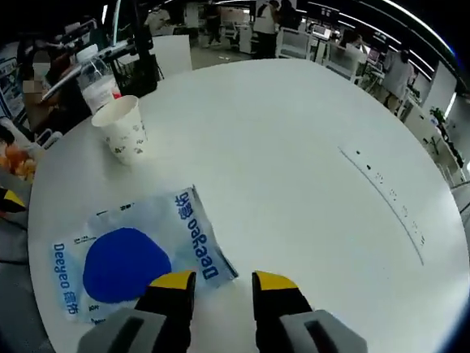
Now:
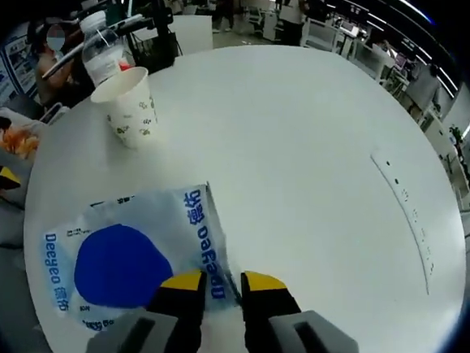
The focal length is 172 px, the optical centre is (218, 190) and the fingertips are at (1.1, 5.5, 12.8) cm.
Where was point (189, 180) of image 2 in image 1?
[179, 185]
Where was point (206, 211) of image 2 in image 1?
[194, 206]
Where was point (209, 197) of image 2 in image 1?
[196, 196]
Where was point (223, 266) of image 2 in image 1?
[211, 248]
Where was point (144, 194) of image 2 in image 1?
[141, 200]
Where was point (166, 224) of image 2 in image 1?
[162, 222]
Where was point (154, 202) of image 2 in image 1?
[151, 205]
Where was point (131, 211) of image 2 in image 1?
[132, 215]
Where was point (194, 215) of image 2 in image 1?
[184, 212]
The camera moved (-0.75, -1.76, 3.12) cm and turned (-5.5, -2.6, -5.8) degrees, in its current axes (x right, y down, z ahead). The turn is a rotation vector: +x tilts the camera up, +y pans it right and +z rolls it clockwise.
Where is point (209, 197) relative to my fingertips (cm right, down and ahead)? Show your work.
In image 1: (196, 196)
Lens distortion: small
Corrected for the turn = (196, 196) rotated by (5.5, 2.6, 5.8) degrees = (204, 178)
Parallax in y = 178 - 197 = -19 px
Pixels from centre = 178 - 190 = -12 px
Depth = (focal length * move down - pixels from centre * move ahead) / parallax = (172 * (-1.76) - (-12) * 3.12) / (-19) = (-302.72 - (-37.44)) / (-19) = -265.28 / (-19) = 14.0 cm
Right of the camera = (x - centre x) * depth / focal length = (209 - 218) * 14.0 / 172 = -0.7 cm
Down from the camera = (y - centre y) * depth / focal length = (197 - 190) * 14.0 / 172 = 0.6 cm
Offset = (right, down, depth) - fingertips = (-0.7, 0.6, 14.0) - (1.1, 5.5, 12.8) = (-1.8, -4.9, 1.2) cm
Between the fingers? no
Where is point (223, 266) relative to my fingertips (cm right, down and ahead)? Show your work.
In image 1: (211, 248)
Lens distortion: small
Corrected for the turn = (211, 248) rotated by (5.5, 2.6, 5.8) degrees = (214, 230)
Parallax in y = 230 - 266 = -36 px
Pixels from centre = 230 - 190 = 40 px
Depth = (focal length * move down - pixels from centre * move ahead) / parallax = (172 * (-1.76) - 40 * 3.12) / (-36) = (-302.72 - 124.8) / (-36) = -427.52 / (-36) = 11.9 cm
Right of the camera: about 0.3 cm
Down from the camera: about 5.6 cm
Offset = (right, down, depth) - fingertips = (0.3, 5.6, 11.9) - (1.1, 5.5, 12.8) = (-0.8, 0.1, -0.9) cm
Between the fingers? yes
